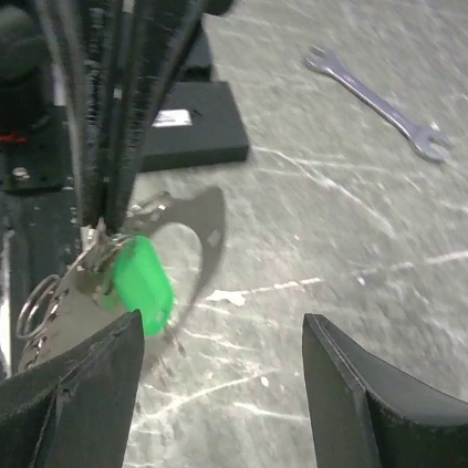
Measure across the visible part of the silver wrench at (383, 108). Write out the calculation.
True span ≈ 20.3 cm
Endpoints: (309, 53), (434, 146)
Apparent span = √((434 - 309)² + (146 - 53)²) = 156 px
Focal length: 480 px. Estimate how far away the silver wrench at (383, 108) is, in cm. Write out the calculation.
Depth = focal length · true span / apparent span = 480 · 20.3 / 156 = 62.5 cm
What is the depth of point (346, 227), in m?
0.50
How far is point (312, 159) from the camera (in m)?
0.54
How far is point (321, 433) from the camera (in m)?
0.11
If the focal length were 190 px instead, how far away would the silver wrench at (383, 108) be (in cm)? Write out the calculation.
Depth = focal length · true span / apparent span = 190 · 20.3 / 156 = 24.7 cm
